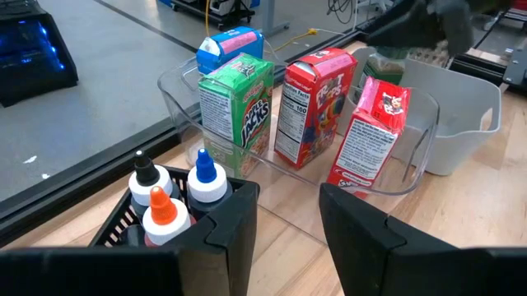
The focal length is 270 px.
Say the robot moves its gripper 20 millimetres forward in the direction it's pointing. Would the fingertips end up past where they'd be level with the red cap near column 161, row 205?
No

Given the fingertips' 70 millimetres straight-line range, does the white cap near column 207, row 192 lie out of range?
Yes

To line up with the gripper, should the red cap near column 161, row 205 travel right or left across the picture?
Right

